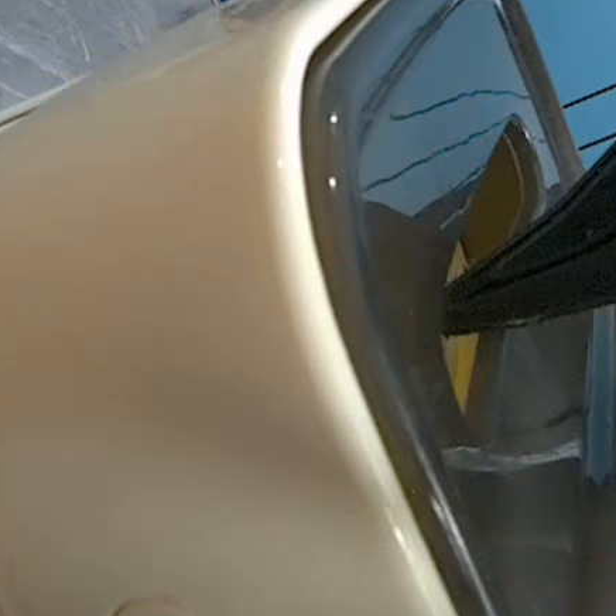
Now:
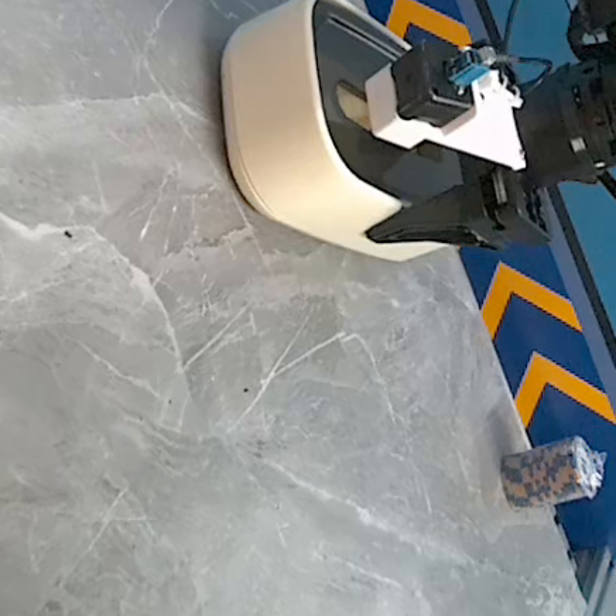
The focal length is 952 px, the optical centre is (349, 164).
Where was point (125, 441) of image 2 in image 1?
out of view
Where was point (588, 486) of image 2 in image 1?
hidden
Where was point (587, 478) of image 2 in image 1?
hidden
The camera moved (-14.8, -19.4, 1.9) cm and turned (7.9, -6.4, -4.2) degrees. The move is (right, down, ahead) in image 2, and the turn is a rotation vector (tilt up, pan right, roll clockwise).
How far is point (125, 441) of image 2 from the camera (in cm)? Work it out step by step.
Same point in image 1: out of view, so can't triangulate
Estimated depth ≈ 40.7 cm
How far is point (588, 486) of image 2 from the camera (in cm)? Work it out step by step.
Same point in image 1: hidden, so can't triangulate
Estimated depth ≈ 69.1 cm
